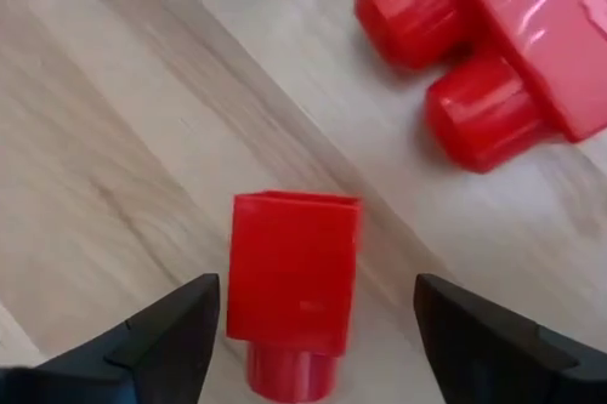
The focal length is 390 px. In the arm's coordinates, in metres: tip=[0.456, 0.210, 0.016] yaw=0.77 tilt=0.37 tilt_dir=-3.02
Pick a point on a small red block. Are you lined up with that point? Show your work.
Small red block: at (293, 291)
Going straight down, the gripper lands at: (317, 286)
Error right in the image ≈ -0.002 m
Error up in the image ≈ 0.004 m
Image right, in the arm's axes = (cos(yaw), sin(yaw)) = (cos(0.77), sin(0.77)) = (0.718, 0.696)
Image up, in the arm's axes = (-sin(yaw), cos(yaw)) = (-0.696, 0.718)
Move = error right · image right + error up · image up = -0.002 · (0.718, 0.696) + 0.004 · (-0.696, 0.718) = (-0.004, 0.001) m
Target = tip + move = (0.456, 0.210) + (-0.004, 0.001) = (0.452, 0.211) m
Length of the move = √((-0.004)² + 0.001²) = 0.004 m
Lined up (within 0.02 m)? 0.004 < 0.02, so yes
